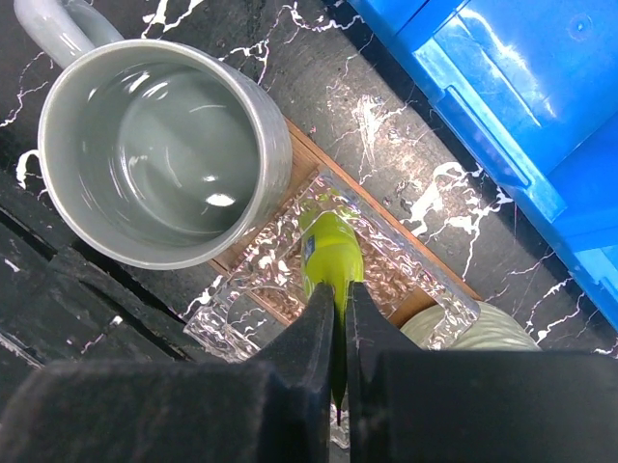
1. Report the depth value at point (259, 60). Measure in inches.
Approximately 10.7 in.
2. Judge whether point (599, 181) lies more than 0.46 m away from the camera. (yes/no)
No.
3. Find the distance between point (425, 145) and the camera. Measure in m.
Approximately 0.281 m.
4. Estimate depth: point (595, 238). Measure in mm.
Approximately 221 mm.
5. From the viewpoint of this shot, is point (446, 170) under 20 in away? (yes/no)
Yes.
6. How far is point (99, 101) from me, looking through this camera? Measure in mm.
Approximately 189 mm.
